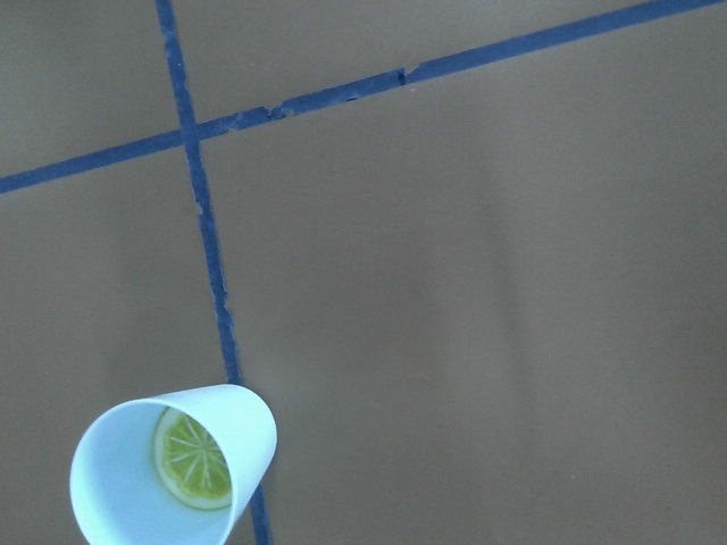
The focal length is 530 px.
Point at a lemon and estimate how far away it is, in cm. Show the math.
Location: (190, 462)
Endpoints: (164, 411), (213, 509)
Size in the image = sqrt((213 - 164)**2 + (509 - 411)**2) = 110 px
Real size ~ 5.6 cm
Depth = focal length * real size / size in the image = 530 * 5.6 / 110 = 27.0 cm
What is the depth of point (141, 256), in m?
0.31
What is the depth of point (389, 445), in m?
0.29
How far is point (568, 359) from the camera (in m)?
0.28
